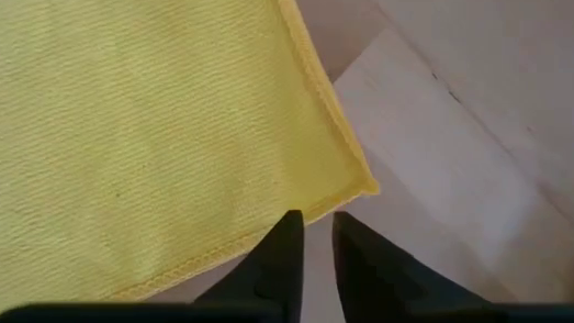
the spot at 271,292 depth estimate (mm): 59
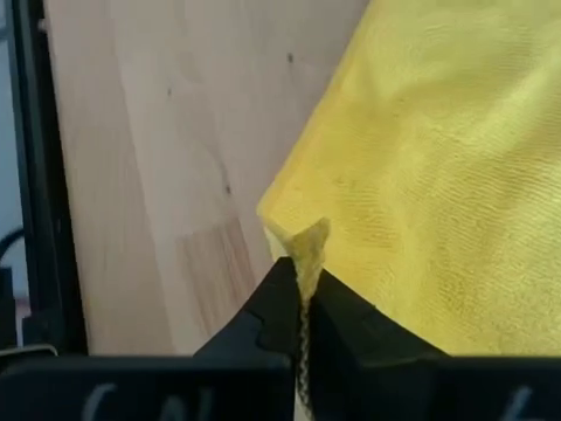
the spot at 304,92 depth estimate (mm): 196
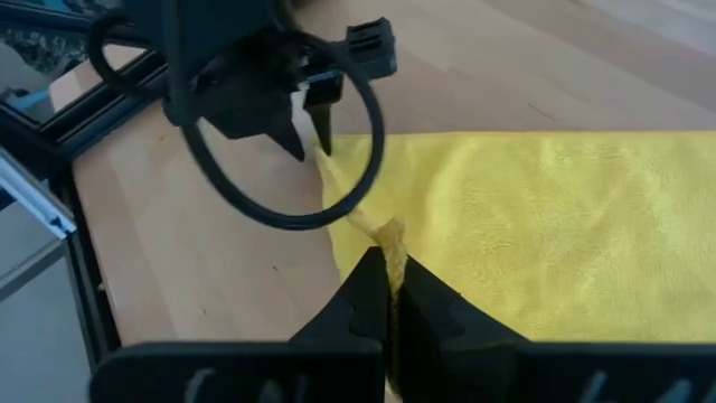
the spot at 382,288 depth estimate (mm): 77
